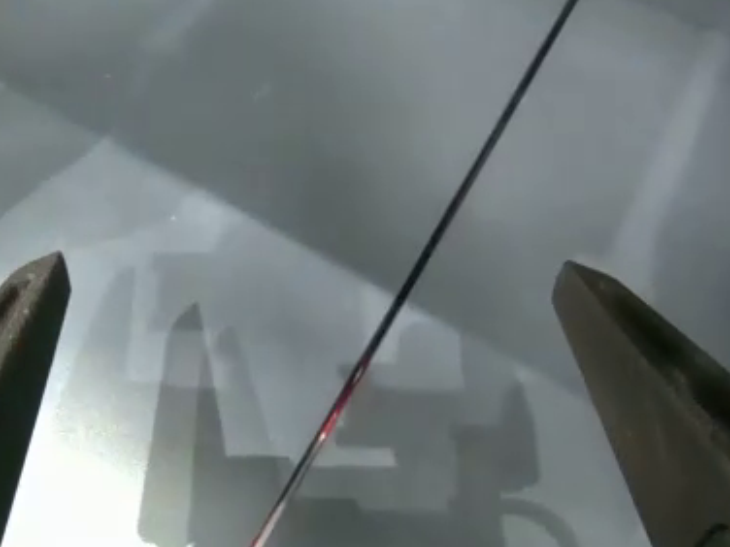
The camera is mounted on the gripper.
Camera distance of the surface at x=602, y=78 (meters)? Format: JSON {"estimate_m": 0.280}
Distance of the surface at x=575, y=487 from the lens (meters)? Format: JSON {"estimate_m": 0.202}
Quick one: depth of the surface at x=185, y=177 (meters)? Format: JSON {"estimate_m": 0.226}
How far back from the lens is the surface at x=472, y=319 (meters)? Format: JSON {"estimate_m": 0.222}
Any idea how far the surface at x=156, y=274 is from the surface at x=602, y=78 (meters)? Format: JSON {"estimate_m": 0.198}
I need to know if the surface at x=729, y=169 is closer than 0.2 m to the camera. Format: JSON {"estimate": false}
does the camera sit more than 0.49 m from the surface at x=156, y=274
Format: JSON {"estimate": false}
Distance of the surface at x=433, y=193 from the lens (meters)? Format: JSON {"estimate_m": 0.243}
